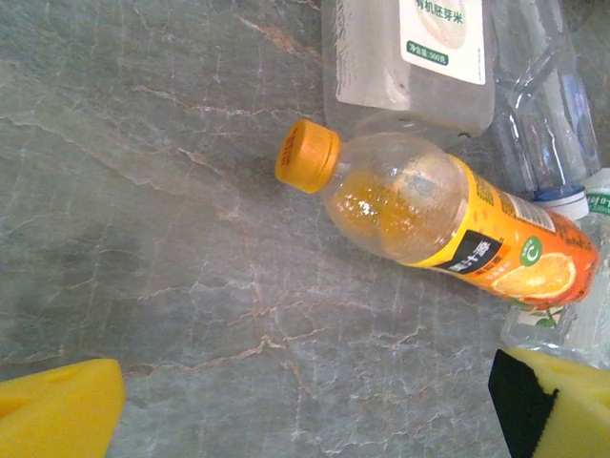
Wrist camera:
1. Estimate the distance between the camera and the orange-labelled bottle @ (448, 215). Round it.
about 17 cm
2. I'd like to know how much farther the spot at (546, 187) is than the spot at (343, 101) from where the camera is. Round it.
about 7 cm
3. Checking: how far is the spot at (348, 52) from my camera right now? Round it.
about 19 cm
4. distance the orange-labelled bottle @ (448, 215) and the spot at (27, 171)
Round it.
about 18 cm
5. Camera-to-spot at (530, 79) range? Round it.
about 25 cm
